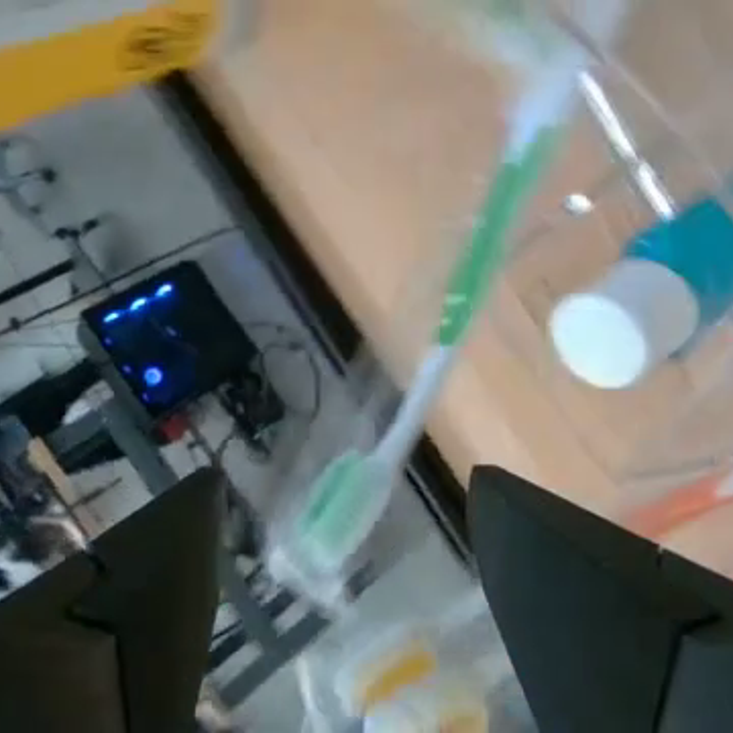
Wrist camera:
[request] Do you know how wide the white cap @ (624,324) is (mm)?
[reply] 19 mm
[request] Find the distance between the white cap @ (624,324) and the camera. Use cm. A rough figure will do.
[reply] 13 cm
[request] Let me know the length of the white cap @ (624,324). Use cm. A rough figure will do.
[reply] 3 cm
